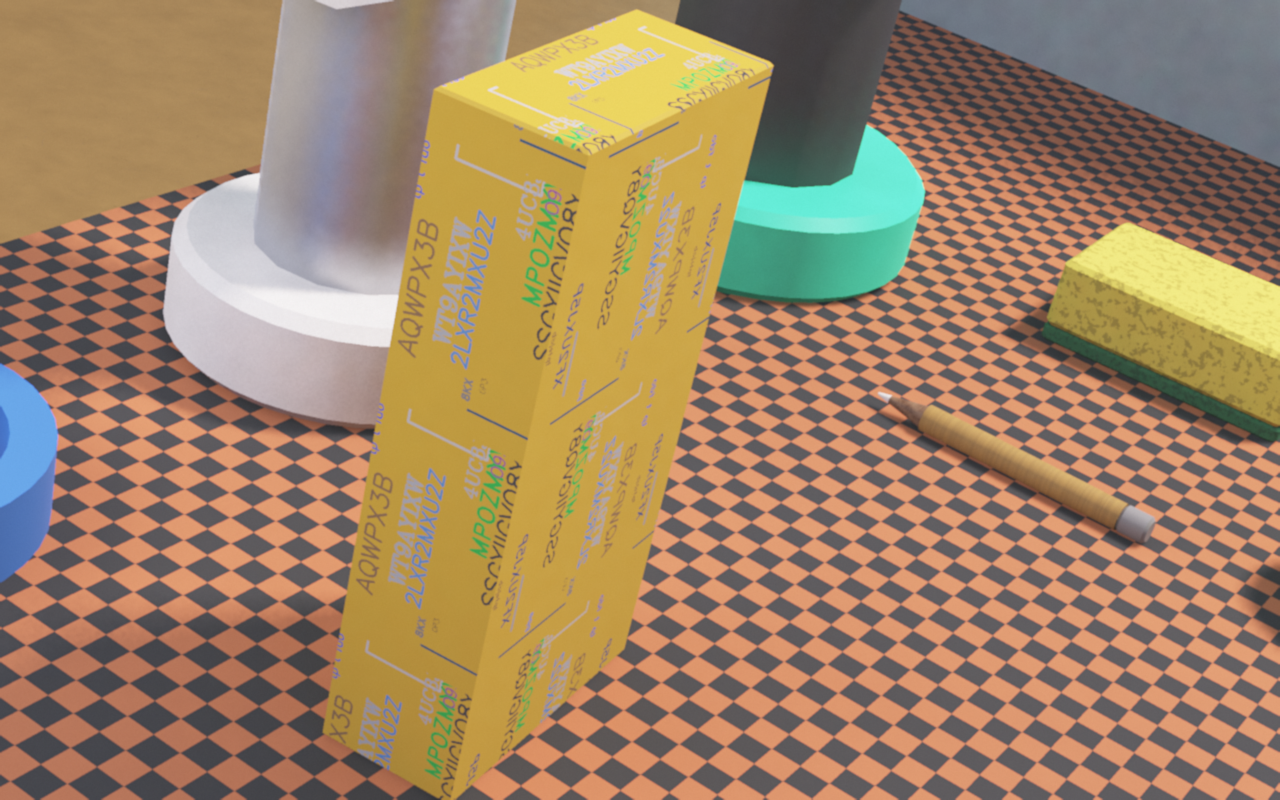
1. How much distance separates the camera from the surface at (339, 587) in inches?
Roughly 22.1 inches.
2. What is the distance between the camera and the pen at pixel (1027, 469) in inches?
Roughly 26.9 inches.
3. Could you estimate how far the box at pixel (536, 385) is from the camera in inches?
Roughly 17.3 inches.
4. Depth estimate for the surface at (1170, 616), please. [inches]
Roughly 25.1 inches.
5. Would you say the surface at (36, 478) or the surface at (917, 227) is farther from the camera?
The surface at (917, 227).
